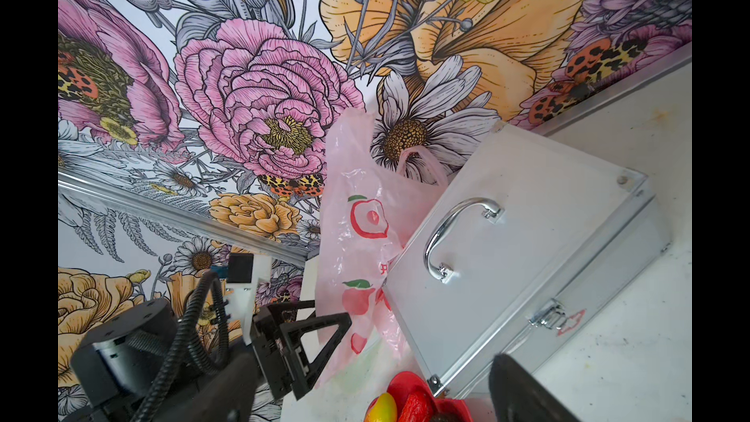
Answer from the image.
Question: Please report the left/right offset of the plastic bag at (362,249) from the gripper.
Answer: left: 1.8 centimeters

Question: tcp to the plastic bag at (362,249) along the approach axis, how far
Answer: ~25.2 centimeters

